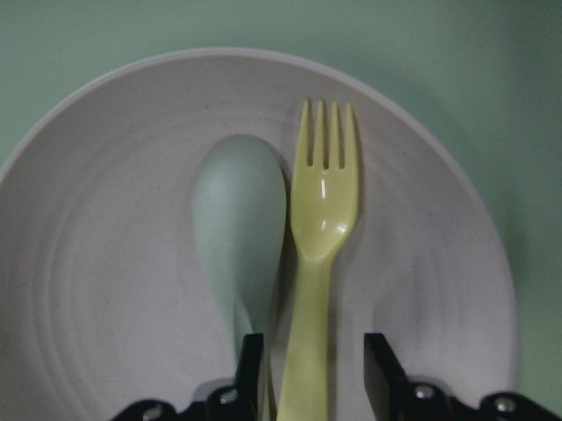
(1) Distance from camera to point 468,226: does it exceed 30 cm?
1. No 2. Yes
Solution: 1
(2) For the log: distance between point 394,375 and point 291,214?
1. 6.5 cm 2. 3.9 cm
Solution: 1
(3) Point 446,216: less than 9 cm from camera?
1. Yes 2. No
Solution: 2
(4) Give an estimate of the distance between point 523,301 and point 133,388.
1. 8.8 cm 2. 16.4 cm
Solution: 2
